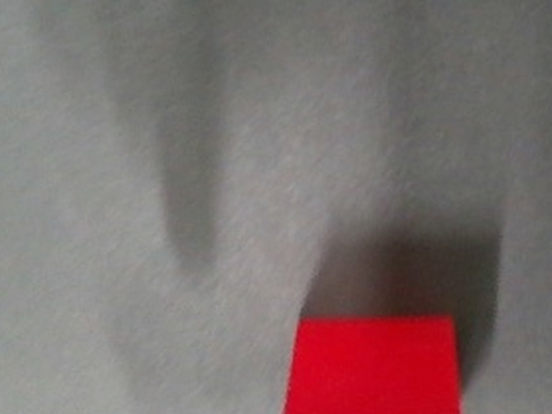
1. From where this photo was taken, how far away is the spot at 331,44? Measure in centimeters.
Roughly 13.7 centimeters from the viewpoint.
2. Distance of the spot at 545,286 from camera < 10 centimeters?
No
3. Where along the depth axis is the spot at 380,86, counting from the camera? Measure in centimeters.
The depth is 13.9 centimeters.
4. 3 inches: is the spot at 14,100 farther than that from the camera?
Yes
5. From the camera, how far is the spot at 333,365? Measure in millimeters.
Estimated at 159 millimeters.
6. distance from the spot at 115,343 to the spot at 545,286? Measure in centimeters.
9.8 centimeters
